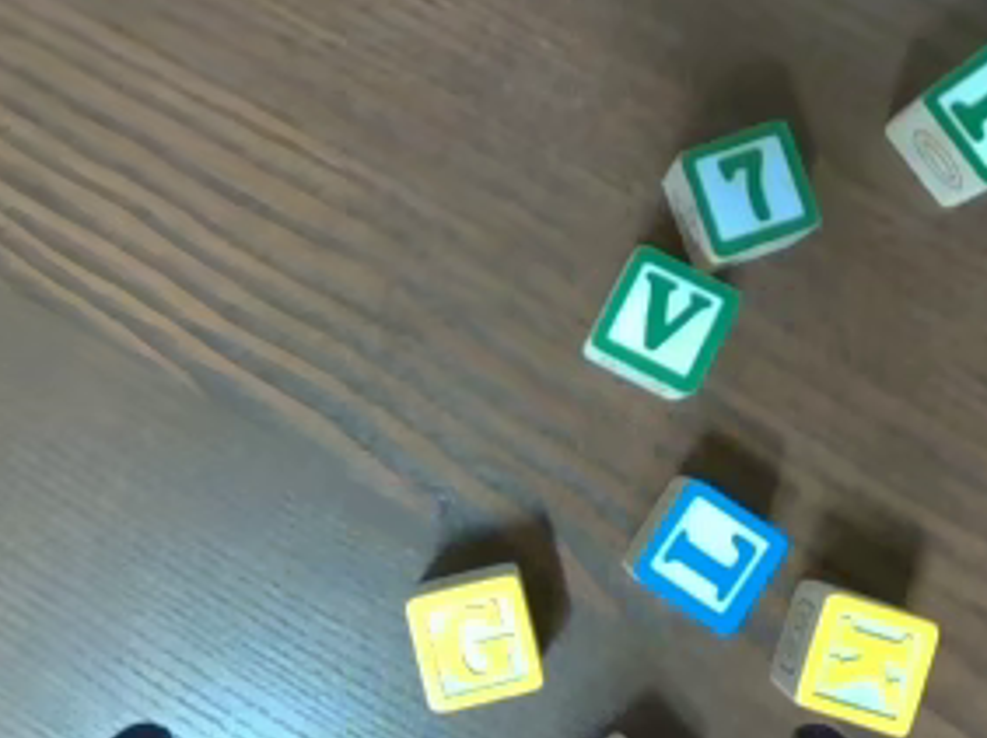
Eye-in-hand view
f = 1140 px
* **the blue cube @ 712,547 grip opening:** 35mm
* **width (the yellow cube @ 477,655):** 30mm
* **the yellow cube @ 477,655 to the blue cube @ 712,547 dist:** 66mm
